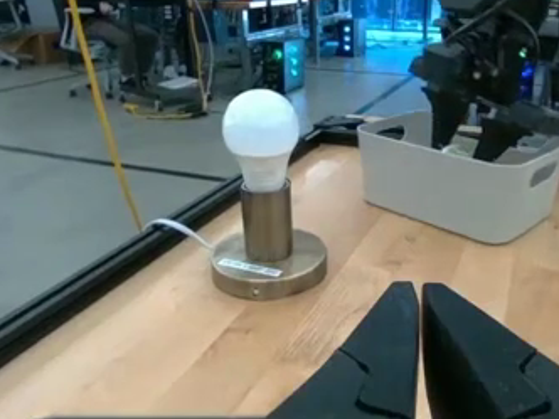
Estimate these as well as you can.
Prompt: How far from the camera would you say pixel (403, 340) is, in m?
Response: 0.077 meters.

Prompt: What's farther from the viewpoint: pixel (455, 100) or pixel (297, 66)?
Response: Pixel (297, 66) sits farther back.

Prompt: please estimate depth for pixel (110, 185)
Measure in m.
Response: Maybe 2.983 meters.

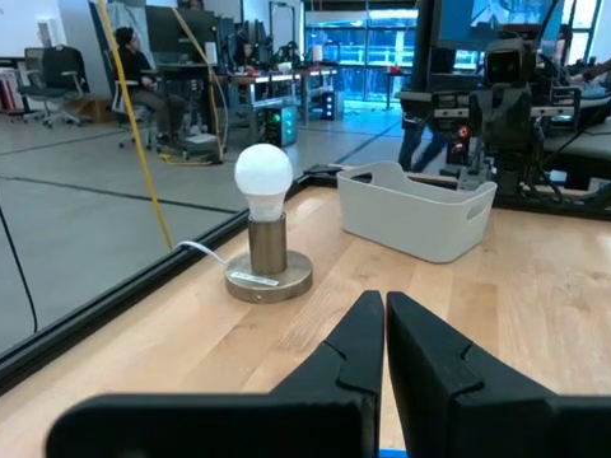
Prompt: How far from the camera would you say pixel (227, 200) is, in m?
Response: 3.186 meters.

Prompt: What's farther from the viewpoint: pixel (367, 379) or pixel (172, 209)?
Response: Pixel (172, 209) sits farther back.

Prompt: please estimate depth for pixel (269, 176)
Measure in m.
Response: Maybe 0.411 meters.

